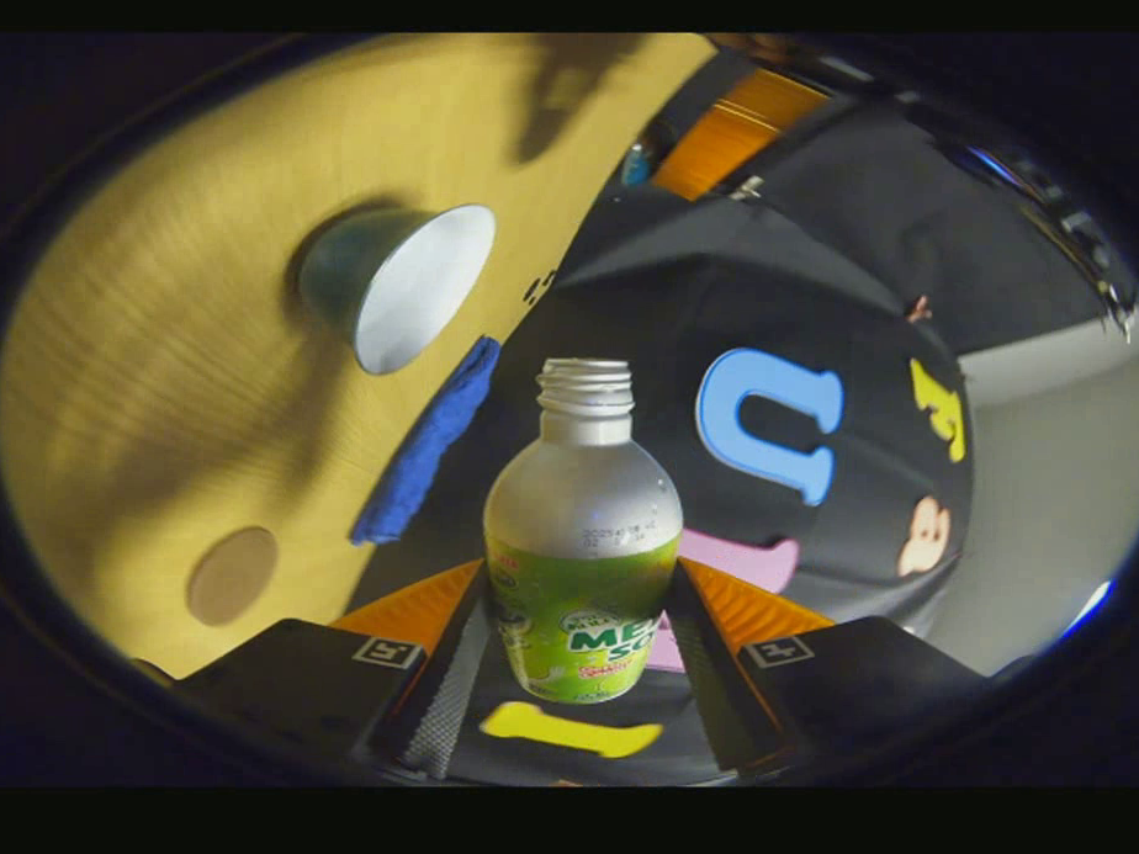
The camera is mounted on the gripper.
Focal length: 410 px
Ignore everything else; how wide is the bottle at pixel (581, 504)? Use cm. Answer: 5.8
